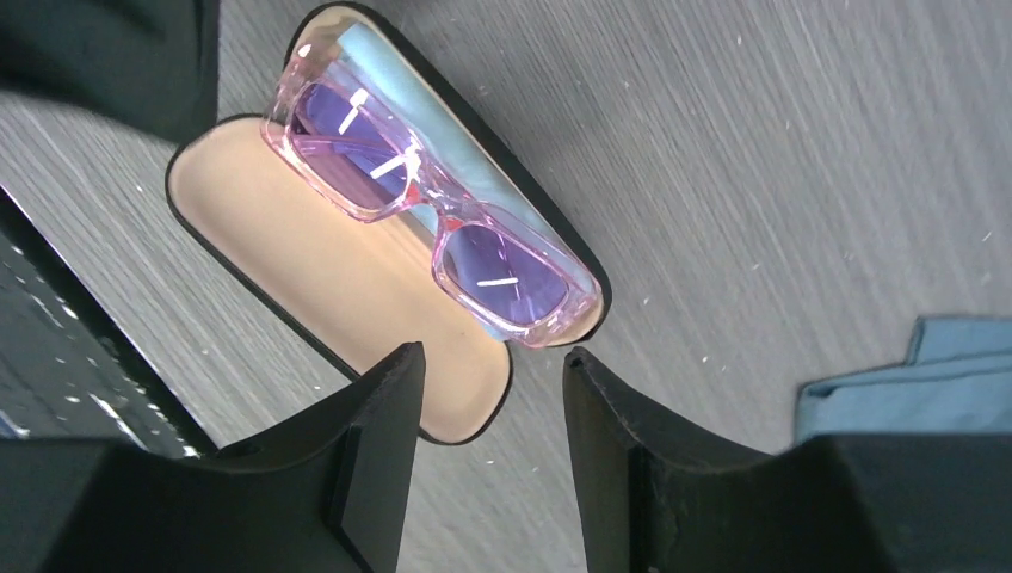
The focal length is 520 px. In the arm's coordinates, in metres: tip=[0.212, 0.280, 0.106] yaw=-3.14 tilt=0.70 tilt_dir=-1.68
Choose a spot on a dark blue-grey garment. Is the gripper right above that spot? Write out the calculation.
Dark blue-grey garment: at (943, 393)
Going straight down, the gripper lands at: (477, 309)
Offset right in the picture ~ 0.245 m
Offset up in the picture ~ -0.055 m
Picture right, in the arm's axes = (cos(yaw), sin(yaw)) = (cos(-3.14), sin(-3.14)) = (-1.000, -0.002)
Picture up, in the arm's axes = (-sin(yaw), cos(yaw)) = (0.002, -1.000)
Move = offset right * picture right + offset up * picture up = 0.245 * (-1.000, -0.002) + (-0.055) * (0.002, -1.000) = (-0.245, 0.055) m
New position = tip + move = (0.212, 0.280) + (-0.245, 0.055) = (-0.033, 0.335) m
Length of the move = sqrt((-0.245)**2 + 0.055**2) = 0.251 m
Lined up (within 0.02 m)? 0.251 >= 0.02, so no
